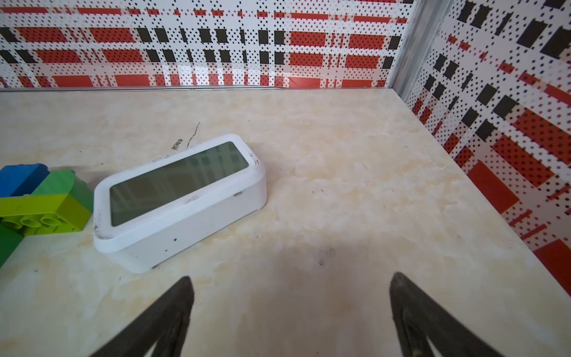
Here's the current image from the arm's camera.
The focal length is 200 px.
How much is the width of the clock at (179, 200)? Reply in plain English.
Approximately 80 mm.
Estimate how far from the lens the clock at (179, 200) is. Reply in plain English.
Close to 156 mm.
